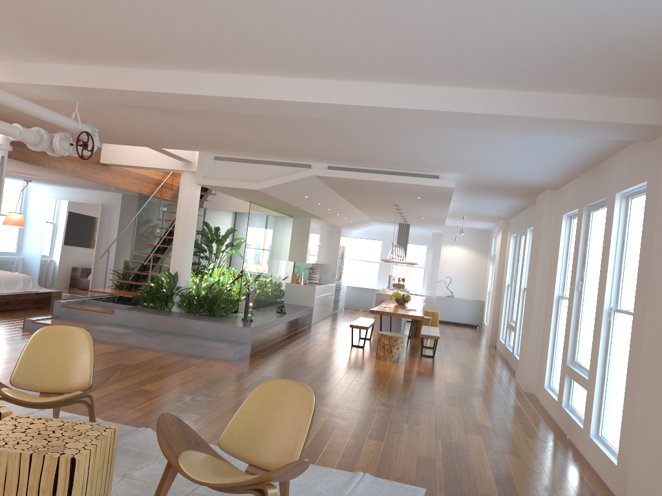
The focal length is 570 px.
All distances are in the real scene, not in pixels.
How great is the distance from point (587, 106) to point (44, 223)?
12.1m

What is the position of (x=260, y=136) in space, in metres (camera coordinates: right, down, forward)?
(-0.77, -1.21, 6.20)

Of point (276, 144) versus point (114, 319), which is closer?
point (276, 144)

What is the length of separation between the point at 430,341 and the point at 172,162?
619cm

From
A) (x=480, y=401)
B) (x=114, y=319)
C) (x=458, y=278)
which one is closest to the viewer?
(x=480, y=401)

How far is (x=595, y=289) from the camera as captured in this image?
219 inches

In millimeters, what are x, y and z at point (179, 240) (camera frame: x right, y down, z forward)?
(-2369, -116, 8957)

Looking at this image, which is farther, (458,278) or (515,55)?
(458,278)

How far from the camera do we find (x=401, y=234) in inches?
570

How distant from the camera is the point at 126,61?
14.2ft

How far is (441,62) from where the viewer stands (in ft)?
11.8

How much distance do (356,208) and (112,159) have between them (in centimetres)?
480

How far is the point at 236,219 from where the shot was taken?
13380mm

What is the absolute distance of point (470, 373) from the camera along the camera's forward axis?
8.53 metres

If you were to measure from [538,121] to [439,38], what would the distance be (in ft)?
4.02

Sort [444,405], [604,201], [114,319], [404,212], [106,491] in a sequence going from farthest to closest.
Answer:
[404,212]
[114,319]
[444,405]
[604,201]
[106,491]

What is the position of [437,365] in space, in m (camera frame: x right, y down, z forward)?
(1.66, 1.83, 8.93)

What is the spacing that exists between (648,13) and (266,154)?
17.0ft

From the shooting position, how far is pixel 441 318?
625 inches

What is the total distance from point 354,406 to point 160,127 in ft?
12.0

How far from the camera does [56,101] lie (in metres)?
5.61

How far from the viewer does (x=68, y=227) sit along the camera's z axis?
502 inches

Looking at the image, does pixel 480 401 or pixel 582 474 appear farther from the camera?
pixel 480 401
